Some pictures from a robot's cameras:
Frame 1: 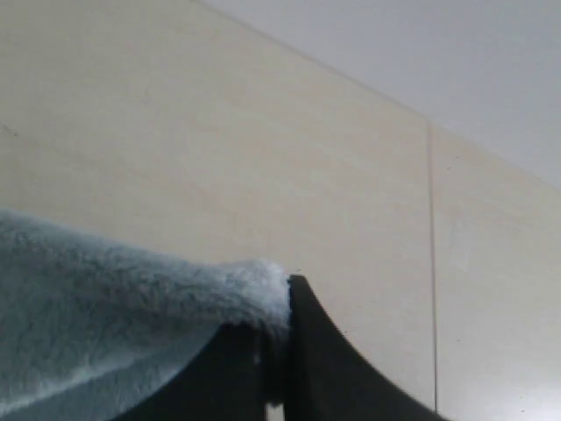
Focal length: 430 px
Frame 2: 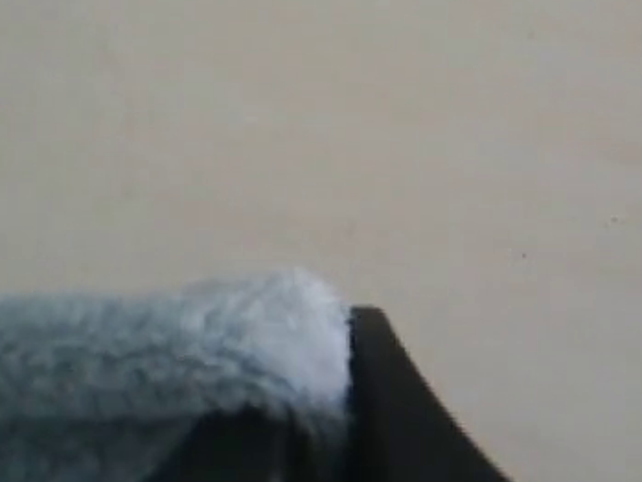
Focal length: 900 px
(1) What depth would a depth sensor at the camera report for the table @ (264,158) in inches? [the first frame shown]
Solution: Depth: 19.2 in.
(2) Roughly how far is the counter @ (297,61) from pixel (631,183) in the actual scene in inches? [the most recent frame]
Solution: The distance is about 4.9 in.
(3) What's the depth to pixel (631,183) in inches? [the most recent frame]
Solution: 12.6 in.
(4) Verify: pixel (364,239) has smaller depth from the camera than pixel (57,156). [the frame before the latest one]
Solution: no
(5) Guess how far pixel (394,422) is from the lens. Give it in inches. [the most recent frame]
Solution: Close to 3.5 in.
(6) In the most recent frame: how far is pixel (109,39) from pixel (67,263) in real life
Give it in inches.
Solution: That's roughly 3.2 in.
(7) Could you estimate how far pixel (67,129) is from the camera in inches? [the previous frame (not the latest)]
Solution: Estimated at 15.5 in.
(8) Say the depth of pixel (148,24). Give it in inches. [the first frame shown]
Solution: Close to 19.1 in.
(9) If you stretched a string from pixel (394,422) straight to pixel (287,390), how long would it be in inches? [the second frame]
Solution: Approximately 0.5 in.
